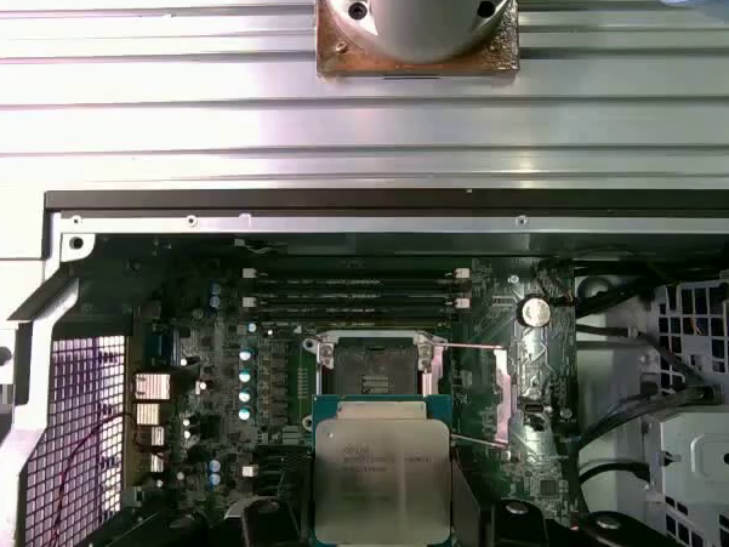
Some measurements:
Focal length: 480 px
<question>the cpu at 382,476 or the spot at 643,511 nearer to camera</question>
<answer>cpu at 382,476</answer>
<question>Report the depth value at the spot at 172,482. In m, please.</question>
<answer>0.331</answer>
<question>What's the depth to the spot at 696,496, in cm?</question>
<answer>25.6</answer>
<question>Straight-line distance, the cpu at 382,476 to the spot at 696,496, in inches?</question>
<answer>8.3</answer>
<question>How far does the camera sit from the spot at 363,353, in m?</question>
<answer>0.340</answer>
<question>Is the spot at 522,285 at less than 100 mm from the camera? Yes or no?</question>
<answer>no</answer>
